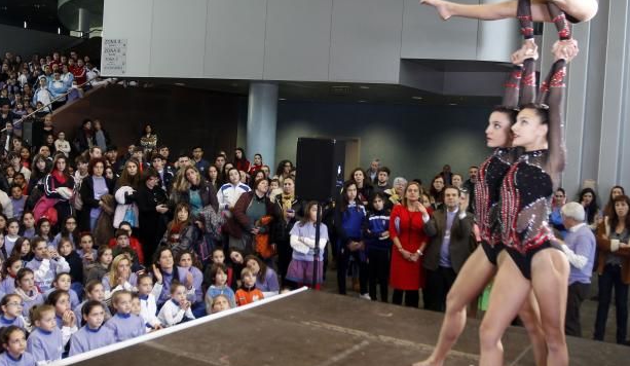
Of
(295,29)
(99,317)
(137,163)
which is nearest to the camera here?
(99,317)

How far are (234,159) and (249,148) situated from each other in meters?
1.13

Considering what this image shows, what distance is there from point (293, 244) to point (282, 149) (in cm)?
1122

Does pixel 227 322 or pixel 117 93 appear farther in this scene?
pixel 117 93

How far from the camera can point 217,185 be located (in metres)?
9.73

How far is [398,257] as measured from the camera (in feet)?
24.2

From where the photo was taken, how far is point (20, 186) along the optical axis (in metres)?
8.98

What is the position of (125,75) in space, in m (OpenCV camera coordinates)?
(-3.56, -2.02, 13.53)

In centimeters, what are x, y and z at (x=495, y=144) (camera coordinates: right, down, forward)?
(75, -16, 310)

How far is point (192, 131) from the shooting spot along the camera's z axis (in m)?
17.3

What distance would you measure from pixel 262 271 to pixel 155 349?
3283 millimetres

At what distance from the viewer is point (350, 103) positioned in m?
18.1

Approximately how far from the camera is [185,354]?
3667mm

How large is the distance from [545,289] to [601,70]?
7738mm

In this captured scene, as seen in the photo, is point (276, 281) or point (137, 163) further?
point (137, 163)

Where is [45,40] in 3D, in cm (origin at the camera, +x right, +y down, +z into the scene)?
(-847, -447, 2241)

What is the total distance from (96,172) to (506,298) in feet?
22.6

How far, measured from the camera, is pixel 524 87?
3.15 m

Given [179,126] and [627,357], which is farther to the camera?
[179,126]

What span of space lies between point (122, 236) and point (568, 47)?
5268 mm

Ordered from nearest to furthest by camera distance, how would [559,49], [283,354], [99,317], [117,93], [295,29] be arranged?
1. [559,49]
2. [283,354]
3. [99,317]
4. [295,29]
5. [117,93]

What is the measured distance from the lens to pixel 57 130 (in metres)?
13.7

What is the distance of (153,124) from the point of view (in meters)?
16.1
